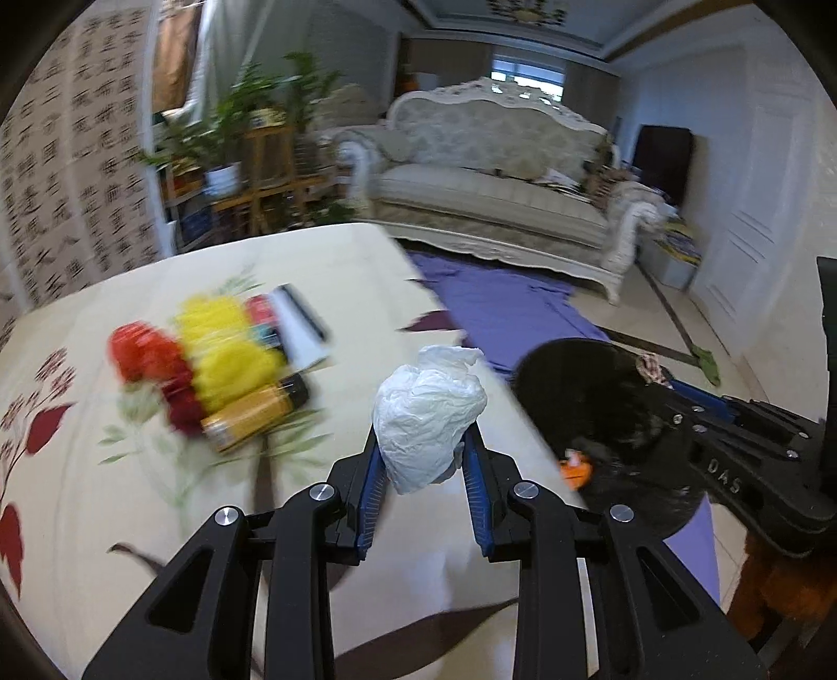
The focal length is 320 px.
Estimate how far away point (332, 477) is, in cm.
8.6
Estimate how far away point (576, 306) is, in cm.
151.6
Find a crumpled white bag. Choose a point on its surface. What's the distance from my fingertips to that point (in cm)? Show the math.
Where the fingertips would meet: at (422, 435), depth ≈ 13.1 cm
Crumpled white bag: at (426, 414), depth ≈ 9.8 cm
Ahead = object depth - fingertip depth = 9.8 - 13.1 = -3.3 cm
Right of the fingertips ≈ 0.1 cm
Down from the fingertips ≈ -1.6 cm
Distance = √(ahead² + right² + down²) = √((-3.3)² + 0.1² + (-1.6)²) = 3.7 cm
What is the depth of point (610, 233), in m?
1.399
